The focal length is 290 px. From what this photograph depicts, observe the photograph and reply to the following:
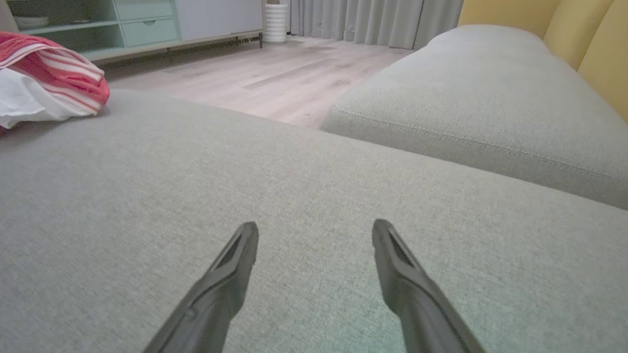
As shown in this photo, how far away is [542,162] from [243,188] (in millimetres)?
433

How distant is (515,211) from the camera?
8.36 inches

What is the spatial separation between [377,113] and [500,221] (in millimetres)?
352

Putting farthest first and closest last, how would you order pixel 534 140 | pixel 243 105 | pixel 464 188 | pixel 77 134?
pixel 243 105, pixel 534 140, pixel 77 134, pixel 464 188

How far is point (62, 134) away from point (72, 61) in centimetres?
10.5

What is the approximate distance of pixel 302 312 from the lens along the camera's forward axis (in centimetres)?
13.0

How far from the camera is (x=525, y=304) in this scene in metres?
0.14

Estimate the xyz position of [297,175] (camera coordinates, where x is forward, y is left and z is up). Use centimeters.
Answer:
(23.9, 1.4, 0.1)

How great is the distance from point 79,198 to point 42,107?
0.583ft

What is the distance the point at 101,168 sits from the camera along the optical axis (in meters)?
0.24

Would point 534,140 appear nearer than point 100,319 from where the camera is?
No

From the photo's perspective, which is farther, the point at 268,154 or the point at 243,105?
the point at 243,105

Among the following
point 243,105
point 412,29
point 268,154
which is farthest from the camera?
point 412,29

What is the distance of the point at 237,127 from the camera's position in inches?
13.31

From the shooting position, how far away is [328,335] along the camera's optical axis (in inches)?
4.76

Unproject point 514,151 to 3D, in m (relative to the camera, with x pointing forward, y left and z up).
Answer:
(0.428, -0.299, 0.037)

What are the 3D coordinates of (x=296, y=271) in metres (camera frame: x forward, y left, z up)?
(0.150, 0.010, -0.052)

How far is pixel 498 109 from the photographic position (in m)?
0.49

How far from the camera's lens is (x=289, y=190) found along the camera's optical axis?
0.22m

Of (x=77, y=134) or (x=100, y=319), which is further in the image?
(x=77, y=134)

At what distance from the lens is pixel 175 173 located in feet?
0.77

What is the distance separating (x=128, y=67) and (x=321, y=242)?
2.67m

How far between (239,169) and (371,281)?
0.15m
